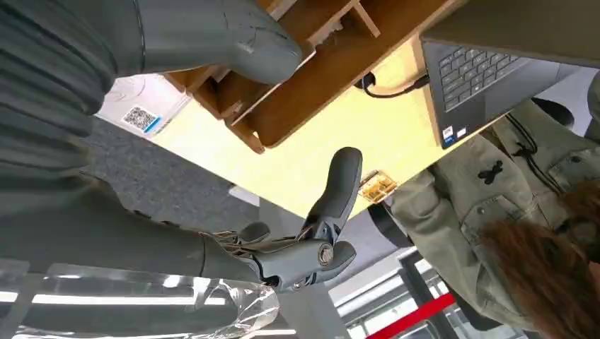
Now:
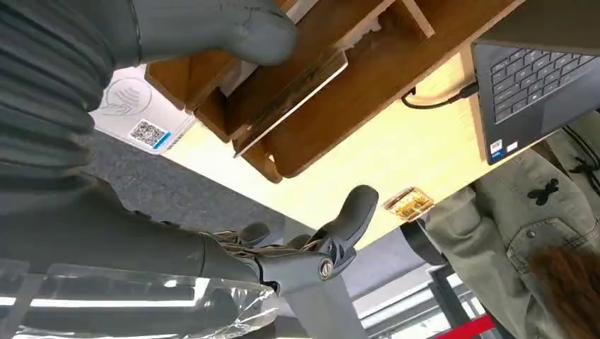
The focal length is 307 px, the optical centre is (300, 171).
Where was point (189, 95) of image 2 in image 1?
[188, 79]
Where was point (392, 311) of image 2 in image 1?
[365, 299]
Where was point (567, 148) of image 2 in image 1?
[510, 135]
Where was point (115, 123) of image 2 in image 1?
[110, 108]
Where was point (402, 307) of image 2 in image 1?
[374, 295]
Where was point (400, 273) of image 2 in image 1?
[371, 261]
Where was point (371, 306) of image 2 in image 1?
[345, 295]
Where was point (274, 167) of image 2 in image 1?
[258, 140]
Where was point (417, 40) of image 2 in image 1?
[370, 38]
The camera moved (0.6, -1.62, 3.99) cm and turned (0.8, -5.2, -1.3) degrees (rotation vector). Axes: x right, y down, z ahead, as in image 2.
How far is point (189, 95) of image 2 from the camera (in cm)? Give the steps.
Same point in image 1: (188, 79)
Lens distortion: small
With the camera's turn undone = (188, 79) rotated by (-0.8, 5.2, 1.3) degrees = (221, 84)
Shift in x = 221 − 189 = 32 px
Pixels from centre = 221 − 300 = -79 px
Depth = (focal length × move right − pixels from centre × move ahead) ÷ shift = (307 × 0.6 − (-79) × 3.99) ÷ 32 = (184.2 − (-315.21)) ÷ 32 = 499.41 ÷ 32 = 15.6 cm
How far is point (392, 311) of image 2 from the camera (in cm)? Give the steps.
Same point in image 1: (365, 299)
Lens distortion: small
With the camera's turn undone = (365, 299) rotated by (-0.8, 5.2, 1.3) degrees = (392, 309)
Shift in y = 309 − 311 = -2 px, too small to triangulate
Depth by eye ≈ 358.4 cm
